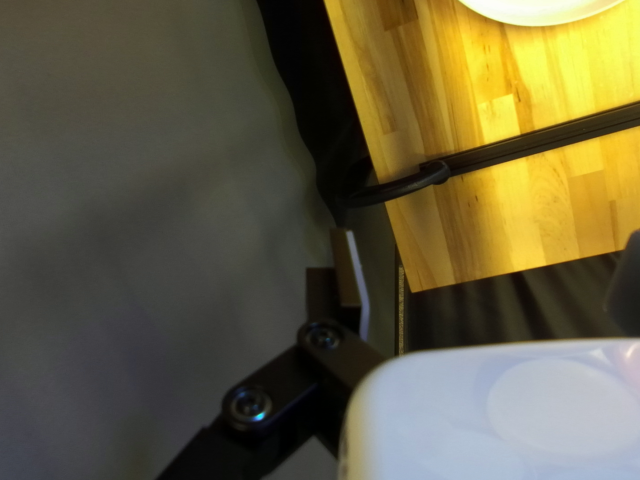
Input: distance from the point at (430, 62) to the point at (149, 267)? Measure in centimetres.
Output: approx. 35.1 centimetres
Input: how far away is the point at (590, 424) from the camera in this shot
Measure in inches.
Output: approx. 2.7 inches
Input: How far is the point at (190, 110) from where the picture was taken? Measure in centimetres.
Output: approx. 41.0 centimetres
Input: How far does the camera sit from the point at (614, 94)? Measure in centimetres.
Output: approx. 48.4 centimetres
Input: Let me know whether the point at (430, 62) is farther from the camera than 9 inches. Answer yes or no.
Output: yes
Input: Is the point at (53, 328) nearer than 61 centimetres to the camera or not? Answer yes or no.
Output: yes
